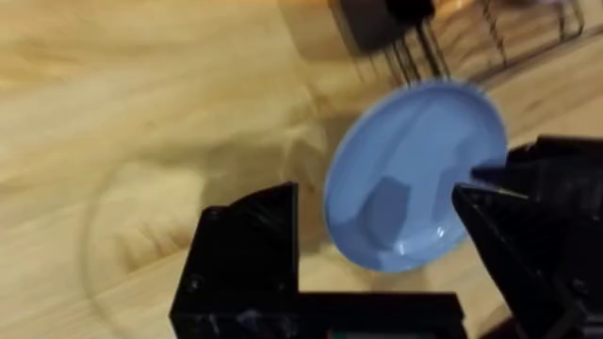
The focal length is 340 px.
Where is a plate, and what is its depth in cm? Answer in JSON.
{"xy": [414, 174], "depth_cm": 30.5}
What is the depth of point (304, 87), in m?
0.46
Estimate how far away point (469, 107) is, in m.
0.28
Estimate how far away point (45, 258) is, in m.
0.37
